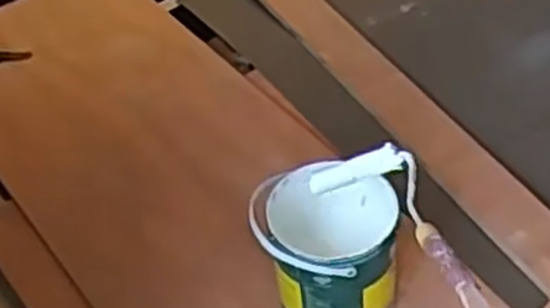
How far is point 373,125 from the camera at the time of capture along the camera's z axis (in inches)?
61.33

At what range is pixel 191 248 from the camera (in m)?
1.342

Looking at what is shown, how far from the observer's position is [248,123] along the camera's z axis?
1522mm

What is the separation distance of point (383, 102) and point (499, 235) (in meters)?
0.346

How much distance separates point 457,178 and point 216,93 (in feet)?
1.462

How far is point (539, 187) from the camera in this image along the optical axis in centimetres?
139.5

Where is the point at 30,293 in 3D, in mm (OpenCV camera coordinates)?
(-364, 208, 1347)

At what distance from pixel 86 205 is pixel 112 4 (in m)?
0.556

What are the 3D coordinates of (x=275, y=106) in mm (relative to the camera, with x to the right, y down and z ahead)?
(1, -82, 1571)

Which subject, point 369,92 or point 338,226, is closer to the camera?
point 338,226

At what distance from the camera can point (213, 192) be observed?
1414 mm

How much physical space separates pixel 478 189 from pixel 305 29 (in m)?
0.501

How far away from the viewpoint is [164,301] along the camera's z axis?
1.277 m

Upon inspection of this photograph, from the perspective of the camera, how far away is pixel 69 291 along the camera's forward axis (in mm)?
1337

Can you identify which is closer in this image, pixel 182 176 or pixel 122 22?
pixel 182 176

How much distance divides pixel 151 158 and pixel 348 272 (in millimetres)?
466

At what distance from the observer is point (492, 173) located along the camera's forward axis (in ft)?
4.647

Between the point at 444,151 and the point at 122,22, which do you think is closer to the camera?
the point at 444,151

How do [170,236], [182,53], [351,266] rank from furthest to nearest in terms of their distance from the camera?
[182,53] > [170,236] > [351,266]

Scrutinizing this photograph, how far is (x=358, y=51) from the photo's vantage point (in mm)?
1657

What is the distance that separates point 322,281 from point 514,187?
42.7 cm

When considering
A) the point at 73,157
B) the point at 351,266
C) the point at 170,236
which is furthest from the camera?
the point at 73,157

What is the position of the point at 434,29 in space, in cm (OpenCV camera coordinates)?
(30.7, -24.1, 172.3)
